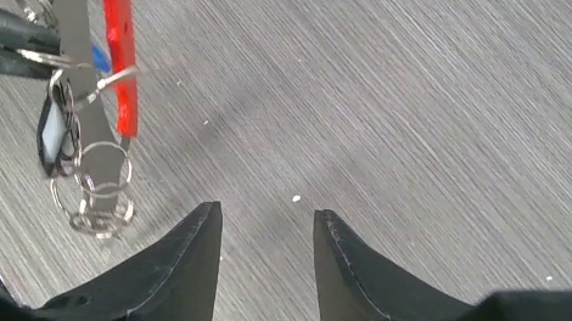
The distance from the fingertips to the black-and-white oval key at column 54, row 134 is 8.0 cm.
